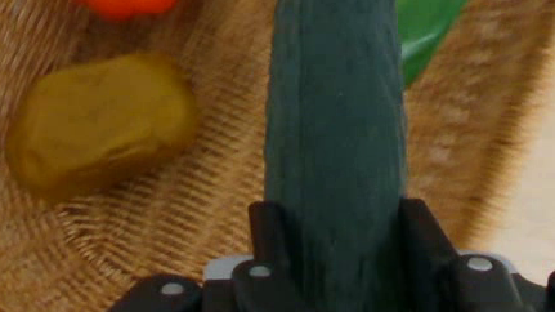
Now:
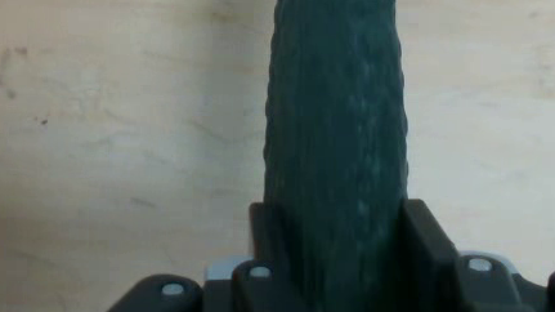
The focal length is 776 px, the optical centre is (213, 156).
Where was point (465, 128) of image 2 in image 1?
out of view
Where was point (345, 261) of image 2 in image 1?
moved
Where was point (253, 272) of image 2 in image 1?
on the gripper
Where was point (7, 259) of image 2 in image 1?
out of view
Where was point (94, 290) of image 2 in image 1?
out of view
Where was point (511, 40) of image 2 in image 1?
out of view
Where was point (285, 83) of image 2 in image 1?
moved
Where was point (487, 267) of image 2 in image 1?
on the gripper
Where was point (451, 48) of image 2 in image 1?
out of view
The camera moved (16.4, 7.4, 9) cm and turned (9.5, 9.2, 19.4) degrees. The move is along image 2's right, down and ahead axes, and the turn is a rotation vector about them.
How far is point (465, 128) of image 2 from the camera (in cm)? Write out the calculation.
Match in image 1: out of view, so can't triangulate
Depth ≈ 31.0 cm
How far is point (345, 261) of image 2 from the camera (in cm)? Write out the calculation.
Match in image 1: it moved, so can't triangulate
Depth ≈ 17.4 cm
